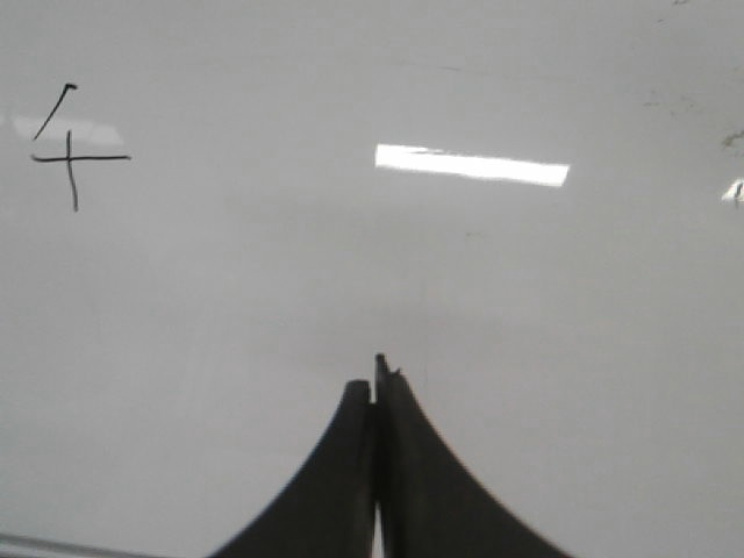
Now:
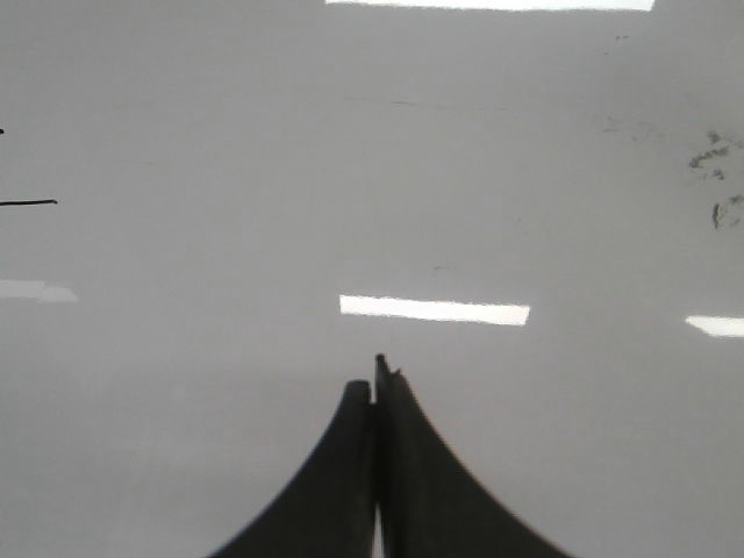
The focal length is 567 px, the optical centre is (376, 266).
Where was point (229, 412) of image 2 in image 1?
[290, 345]
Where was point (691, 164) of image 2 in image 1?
[724, 142]
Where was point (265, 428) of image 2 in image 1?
[320, 360]
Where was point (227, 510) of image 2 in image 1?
[291, 419]
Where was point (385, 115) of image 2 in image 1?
[431, 82]
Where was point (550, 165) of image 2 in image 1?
[587, 139]
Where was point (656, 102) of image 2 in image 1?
[701, 76]
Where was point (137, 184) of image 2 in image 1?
[201, 143]
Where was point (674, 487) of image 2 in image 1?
[656, 425]
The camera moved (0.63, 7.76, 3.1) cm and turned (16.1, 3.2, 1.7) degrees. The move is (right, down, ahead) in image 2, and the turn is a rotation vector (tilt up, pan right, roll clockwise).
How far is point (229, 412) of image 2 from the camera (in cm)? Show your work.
Same point in image 1: (290, 345)
Lens distortion: small
With the camera's turn undone = (290, 345) rotated by (-16.1, -3.2, -1.7) degrees = (253, 524)
Disparity in y = 524 - 412 = 112 px
Pixels from centre = 524 - 266 = 258 px
Depth = (focal length × move down - pixels from centre × move ahead) / disparity = (567 × 7.76 - 258 × 3.1) / 112 = (4399.92 - 799.8) / 112 = 3600.12 / 112 = 32.1 cm
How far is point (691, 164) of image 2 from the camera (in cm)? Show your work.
Same point in image 1: (724, 142)
Lens distortion: small
With the camera's turn undone = (724, 142) rotated by (-16.1, -3.2, -1.7) degrees = (673, 295)
Disparity in y = 295 - 164 = 131 px
Pixels from centre = 295 - 266 = 29 px
Depth = (focal length × move down - pixels from centre × move ahead) / disparity = (567 × 7.76 - 29 × 3.1) / 131 = (4399.92 - 89.9) / 131 = 4310.02 / 131 = 32.9 cm
